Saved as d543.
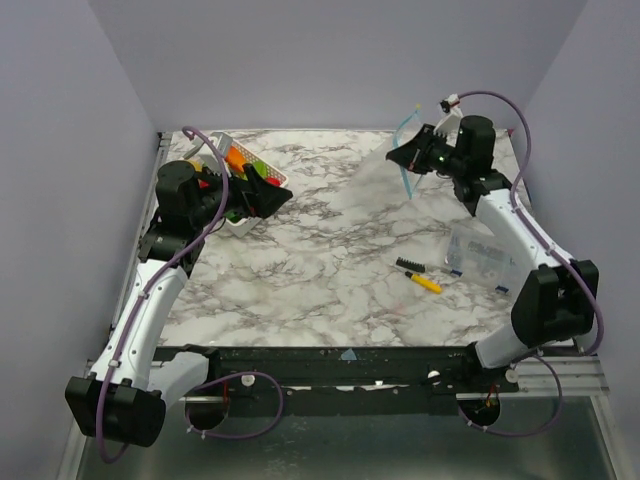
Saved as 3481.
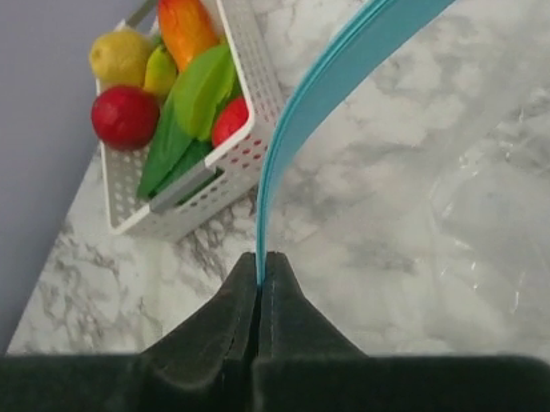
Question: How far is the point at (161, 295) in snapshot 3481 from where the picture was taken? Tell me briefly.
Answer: Estimated at 58.9 centimeters.

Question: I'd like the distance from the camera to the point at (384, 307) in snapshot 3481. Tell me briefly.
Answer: I'd say 41.2 centimeters.

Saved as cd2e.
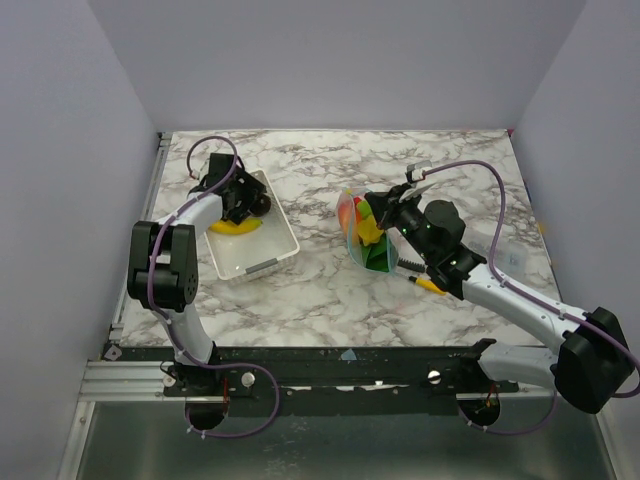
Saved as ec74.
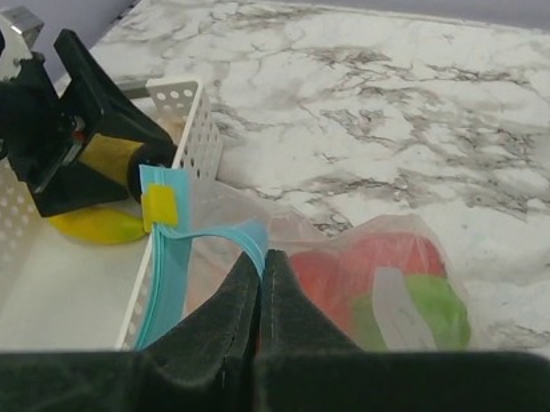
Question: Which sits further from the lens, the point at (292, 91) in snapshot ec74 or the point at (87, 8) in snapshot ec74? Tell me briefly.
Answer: My answer is the point at (87, 8) in snapshot ec74.

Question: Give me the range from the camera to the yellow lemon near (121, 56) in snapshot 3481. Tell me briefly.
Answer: Depth: 61.6 centimeters.

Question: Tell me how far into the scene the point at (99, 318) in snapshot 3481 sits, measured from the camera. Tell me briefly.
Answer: Somewhere near 65.4 centimeters.

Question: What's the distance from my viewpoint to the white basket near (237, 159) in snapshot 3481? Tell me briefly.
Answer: Somewhere near 48.8 centimeters.

